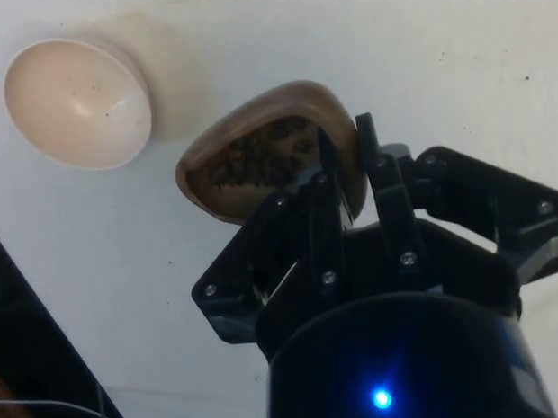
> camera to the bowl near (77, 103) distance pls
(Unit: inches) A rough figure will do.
20in
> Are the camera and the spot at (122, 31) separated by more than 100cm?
no
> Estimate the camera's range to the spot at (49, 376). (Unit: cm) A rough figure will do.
79cm
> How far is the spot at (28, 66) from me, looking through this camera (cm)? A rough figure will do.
46cm
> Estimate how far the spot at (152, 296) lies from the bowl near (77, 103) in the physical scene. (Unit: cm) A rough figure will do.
26cm
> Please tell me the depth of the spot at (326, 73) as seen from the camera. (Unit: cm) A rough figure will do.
47cm
